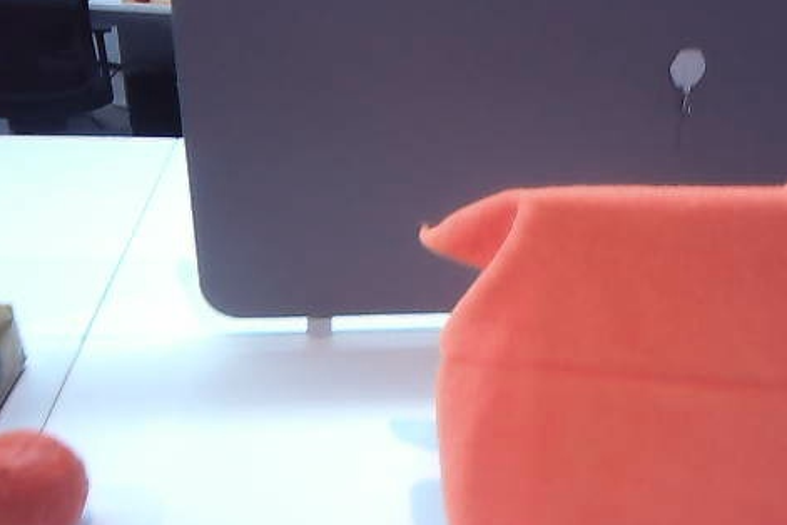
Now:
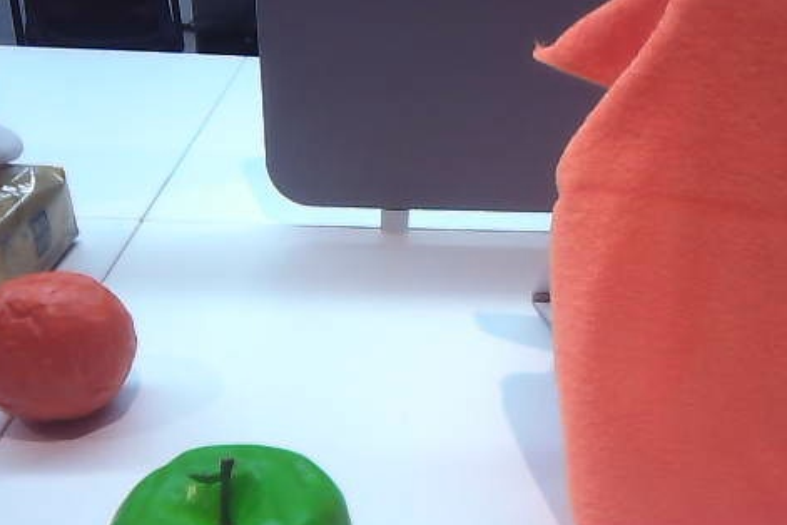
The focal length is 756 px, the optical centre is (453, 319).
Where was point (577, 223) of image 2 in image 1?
[453, 388]
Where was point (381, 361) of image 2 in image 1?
[307, 476]
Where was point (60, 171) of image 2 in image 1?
[8, 307]
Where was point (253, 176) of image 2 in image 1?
[187, 281]
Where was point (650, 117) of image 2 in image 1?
[506, 306]
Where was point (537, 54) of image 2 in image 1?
[423, 235]
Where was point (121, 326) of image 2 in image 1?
[75, 477]
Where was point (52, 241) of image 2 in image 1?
[4, 375]
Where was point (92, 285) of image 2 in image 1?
[50, 443]
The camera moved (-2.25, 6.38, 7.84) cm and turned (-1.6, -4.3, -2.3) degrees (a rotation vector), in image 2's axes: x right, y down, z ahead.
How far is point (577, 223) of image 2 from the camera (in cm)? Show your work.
Same point in image 1: (453, 388)
Lens distortion: small
Without the rotation = (453, 388) rotated by (1.6, 4.3, 2.3) degrees = (507, 368)
Shift in y = 368 - 223 = 145 px
Pixels from centre = 368 - 319 = 49 px
Depth = (focal length · move down - pixels from centre · move ahead) / shift = (756 · 6.38 - 49 · 7.84) / 145 = (4823.28 - 384.16) / 145 = 4439.12 / 145 = 30.6 cm
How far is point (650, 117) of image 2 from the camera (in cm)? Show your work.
Same point in image 1: (506, 306)
Lens distortion: small
Without the rotation = (506, 306) rotated by (1.6, 4.3, 2.3) degrees = (564, 288)
Shift in y = 288 - 117 = 171 px
Pixels from centre = 288 - 319 = -31 px
Depth = (focal length · move down - pixels from centre · move ahead) / shift = (756 · 6.38 - (-31) · 7.84) / 171 = (4823.28 - (-243.04)) / 171 = 5066.32 / 171 = 29.6 cm
